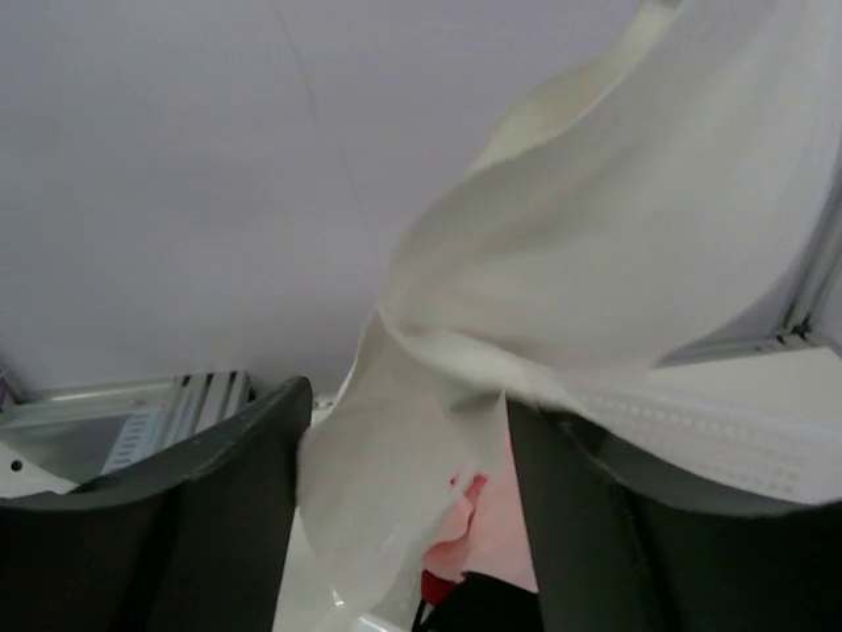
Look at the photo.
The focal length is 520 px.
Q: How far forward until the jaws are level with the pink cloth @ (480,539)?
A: Looks like 42 mm.
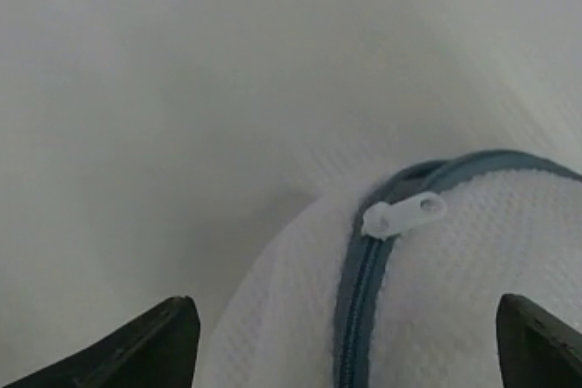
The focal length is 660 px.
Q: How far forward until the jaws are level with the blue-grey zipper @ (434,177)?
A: Looks like 50 mm.
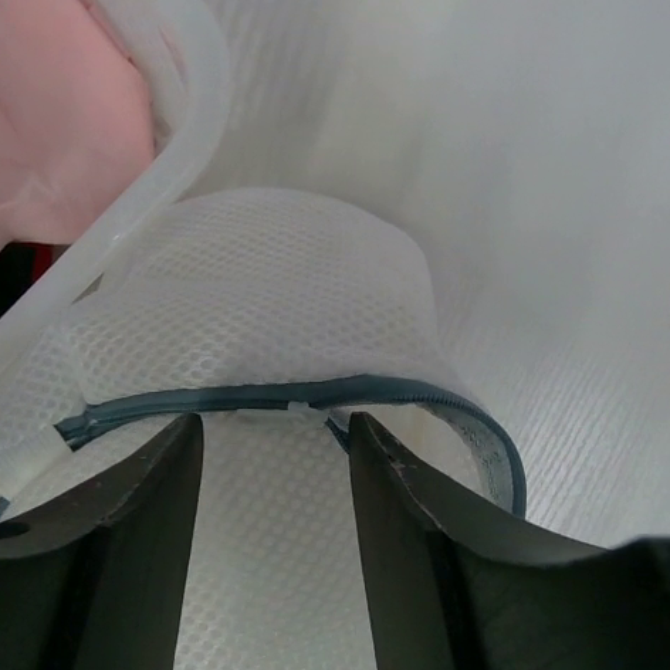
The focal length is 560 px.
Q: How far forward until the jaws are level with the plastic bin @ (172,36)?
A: Looks like 102 mm.
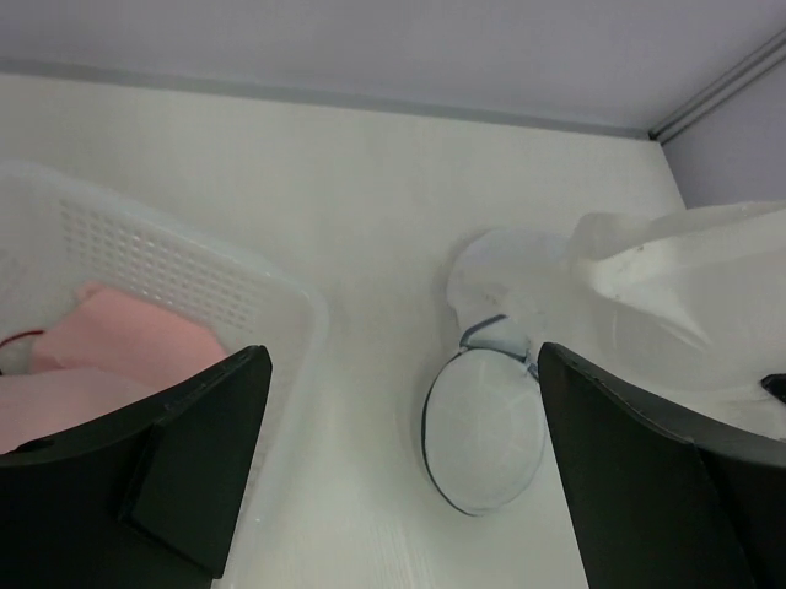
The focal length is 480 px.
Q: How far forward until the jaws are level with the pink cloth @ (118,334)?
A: Looks like 144 mm.
